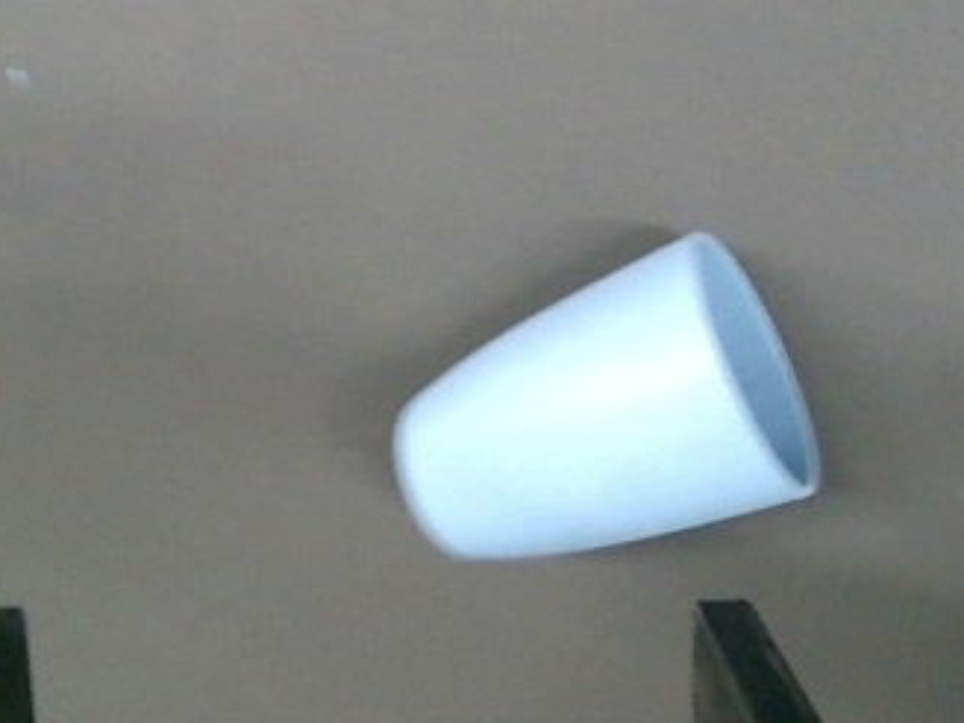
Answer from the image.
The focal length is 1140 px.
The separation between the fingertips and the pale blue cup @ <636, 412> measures 14.6 centimeters.
